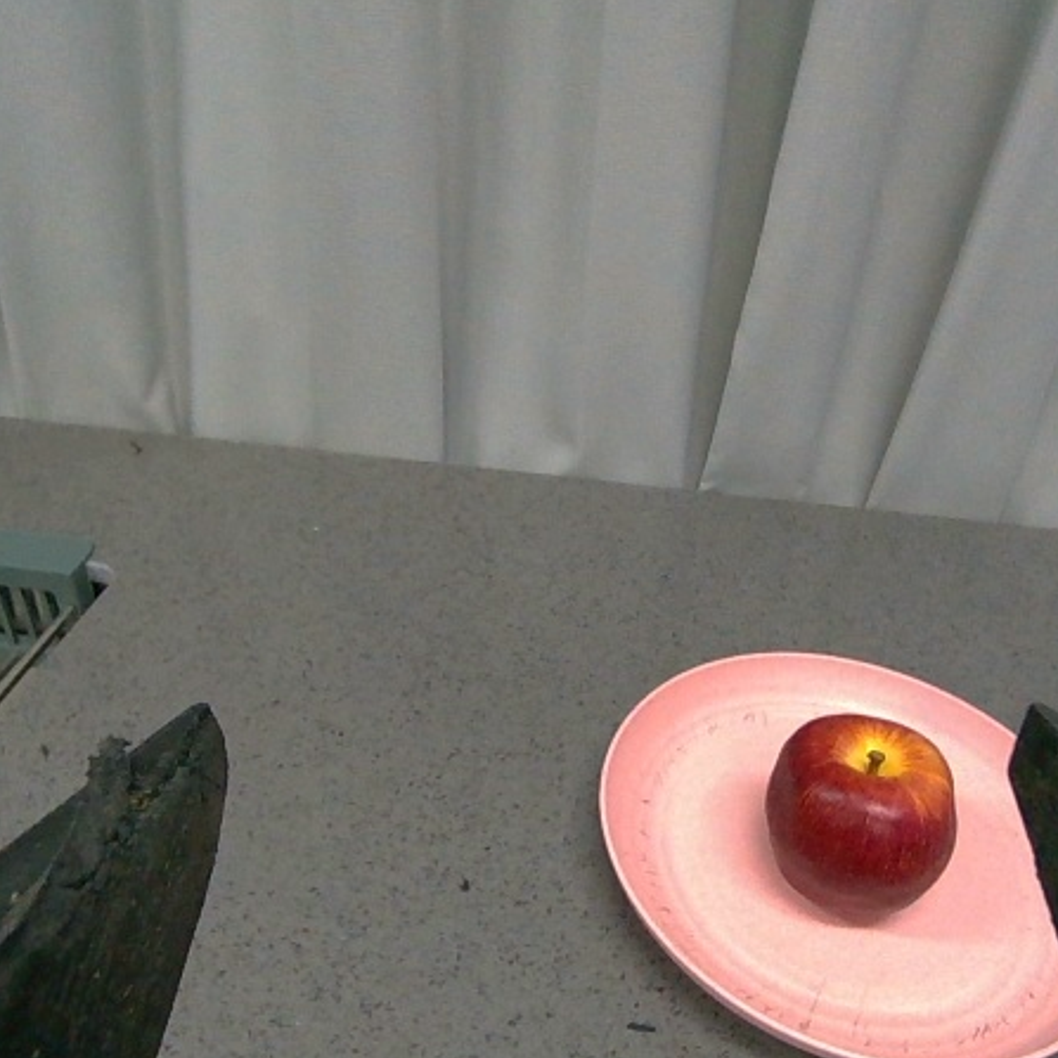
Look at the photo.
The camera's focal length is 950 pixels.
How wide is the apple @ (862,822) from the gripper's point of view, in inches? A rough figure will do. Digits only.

3

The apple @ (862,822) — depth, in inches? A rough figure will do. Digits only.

14

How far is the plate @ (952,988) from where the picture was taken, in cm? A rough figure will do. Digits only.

38

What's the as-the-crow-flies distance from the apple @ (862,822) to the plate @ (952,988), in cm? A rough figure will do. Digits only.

8

